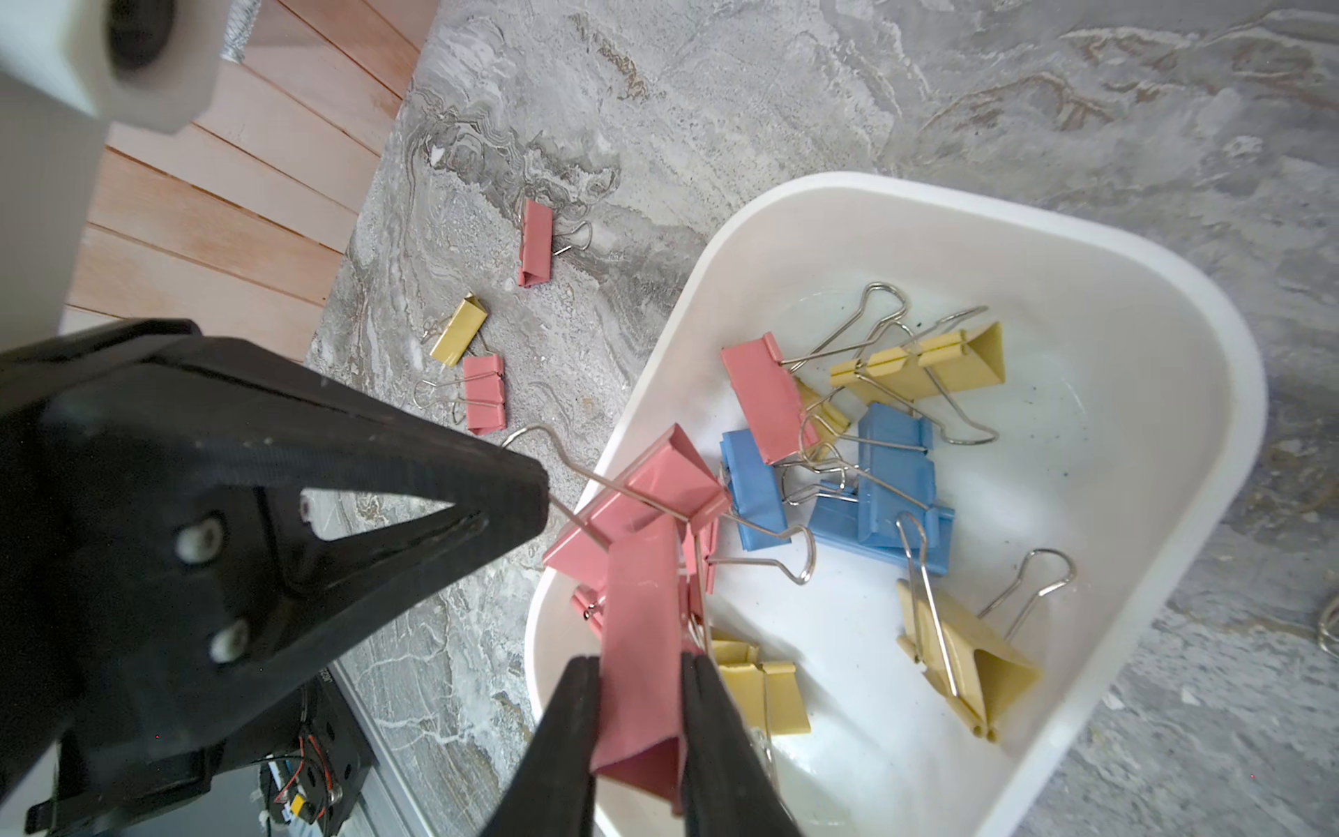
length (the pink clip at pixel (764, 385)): 0.05 meters.
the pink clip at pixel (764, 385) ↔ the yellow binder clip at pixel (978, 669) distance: 0.12 meters.
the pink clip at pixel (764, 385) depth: 0.20 meters.
